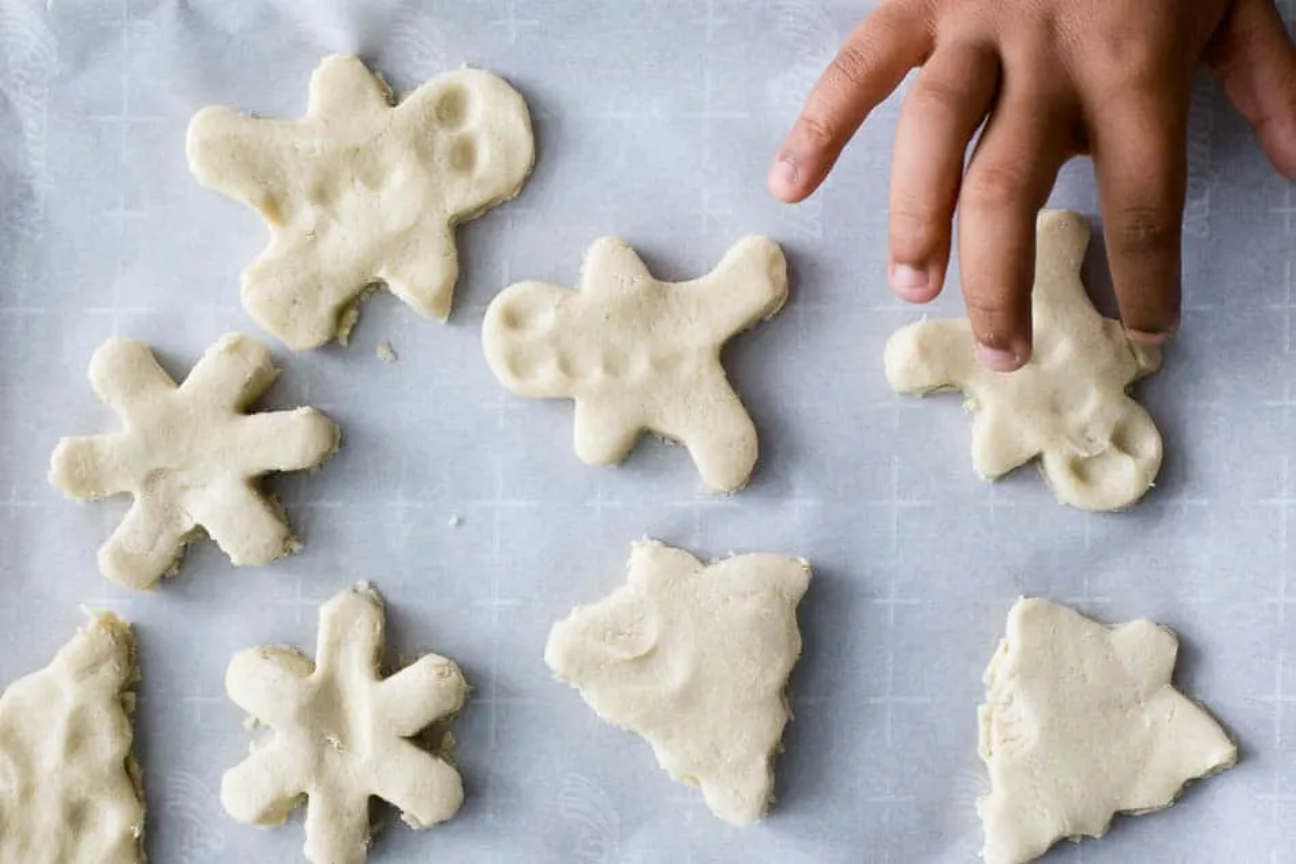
Distance of the cut-out cookie shape @ x=364, y=190 from the lens, in centimetres? Tell me briefly. The camera is 44.5 centimeters from the cut-out cookie shape @ x=364, y=190.
For my lab report, what is the width of the cut-out cookie shape @ x=364, y=190, in centimetres? Tell me briefly. I'd put it at 5.1 centimeters.
